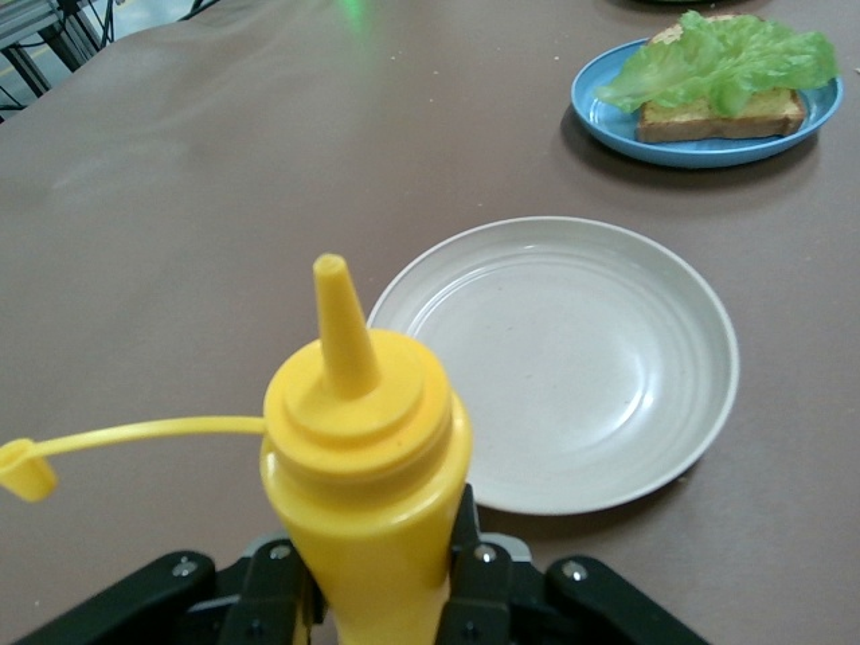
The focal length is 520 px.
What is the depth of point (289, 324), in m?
0.358
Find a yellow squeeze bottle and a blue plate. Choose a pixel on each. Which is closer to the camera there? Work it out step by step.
Yellow squeeze bottle: pixel (366, 453), depth: about 9.3 cm
Blue plate: pixel (613, 128), depth: about 42.9 cm
Compare the depths: 9.3 < 42.9
Answer: yellow squeeze bottle
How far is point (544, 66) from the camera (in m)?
0.539
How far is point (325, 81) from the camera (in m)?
0.598
